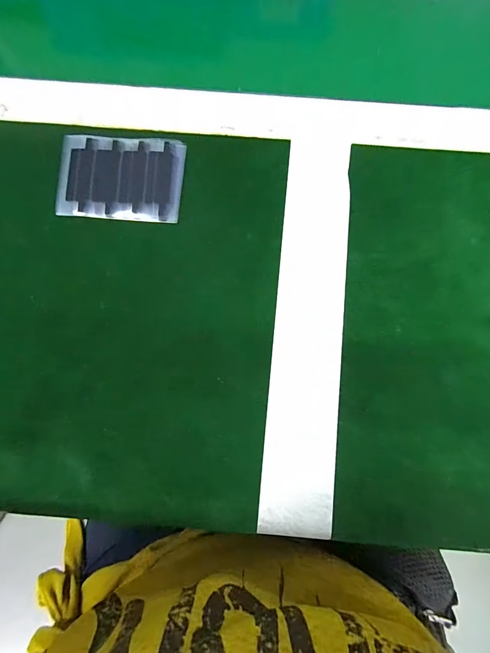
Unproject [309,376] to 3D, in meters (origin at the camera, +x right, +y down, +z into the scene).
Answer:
(0.047, 0.037, 0.232)

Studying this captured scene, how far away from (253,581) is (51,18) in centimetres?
75.9

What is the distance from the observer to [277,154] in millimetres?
258

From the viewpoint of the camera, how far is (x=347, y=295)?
23.9cm

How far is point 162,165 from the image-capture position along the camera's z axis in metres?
0.252

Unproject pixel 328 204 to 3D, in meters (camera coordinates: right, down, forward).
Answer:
(0.067, -0.098, 0.251)

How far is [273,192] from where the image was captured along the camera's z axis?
0.252m

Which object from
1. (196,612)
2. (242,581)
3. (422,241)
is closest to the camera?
(196,612)

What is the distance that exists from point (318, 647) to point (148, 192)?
12.38 inches

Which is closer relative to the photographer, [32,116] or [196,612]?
[196,612]

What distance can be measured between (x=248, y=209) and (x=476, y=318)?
197mm

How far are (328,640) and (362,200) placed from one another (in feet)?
0.946

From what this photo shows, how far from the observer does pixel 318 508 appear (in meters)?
0.217

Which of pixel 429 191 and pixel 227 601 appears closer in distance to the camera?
pixel 227 601

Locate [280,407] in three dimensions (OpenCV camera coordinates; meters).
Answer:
(0.025, 0.059, 0.228)

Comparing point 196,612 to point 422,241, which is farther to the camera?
point 422,241

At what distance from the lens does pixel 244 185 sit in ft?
0.833

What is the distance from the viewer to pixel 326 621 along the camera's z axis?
0.183m

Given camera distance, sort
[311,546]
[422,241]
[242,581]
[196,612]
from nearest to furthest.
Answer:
[196,612] < [242,581] < [422,241] < [311,546]

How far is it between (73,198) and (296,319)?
19.8 cm

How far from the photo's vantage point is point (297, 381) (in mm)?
231

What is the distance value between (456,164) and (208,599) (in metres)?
0.370

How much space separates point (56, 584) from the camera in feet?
1.032
